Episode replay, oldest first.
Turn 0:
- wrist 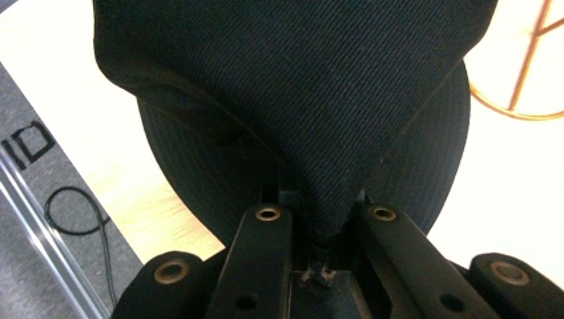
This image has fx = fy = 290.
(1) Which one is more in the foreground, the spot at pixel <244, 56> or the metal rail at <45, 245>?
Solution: the spot at pixel <244, 56>
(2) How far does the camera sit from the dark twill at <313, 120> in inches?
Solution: The camera is 2.7 inches from the dark twill at <313, 120>.
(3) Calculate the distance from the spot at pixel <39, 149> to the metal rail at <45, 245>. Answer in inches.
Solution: Straight line: 12.5 inches.
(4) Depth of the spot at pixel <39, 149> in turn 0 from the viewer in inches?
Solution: The depth is 37.3 inches.
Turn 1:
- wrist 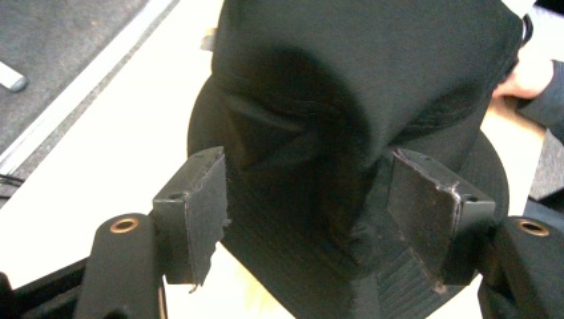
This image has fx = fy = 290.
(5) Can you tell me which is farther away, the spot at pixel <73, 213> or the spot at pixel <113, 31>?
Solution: The spot at pixel <113, 31> is farther.
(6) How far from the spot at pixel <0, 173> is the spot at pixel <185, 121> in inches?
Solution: It comes to 41.3 inches.
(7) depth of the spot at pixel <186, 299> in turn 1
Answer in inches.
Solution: The camera is 13.4 inches from the spot at pixel <186, 299> in turn 1.
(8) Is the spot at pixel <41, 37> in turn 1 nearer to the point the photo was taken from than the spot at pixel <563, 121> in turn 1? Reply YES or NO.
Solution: NO
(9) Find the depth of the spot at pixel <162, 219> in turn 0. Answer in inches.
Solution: The camera is 11.4 inches from the spot at pixel <162, 219> in turn 0.
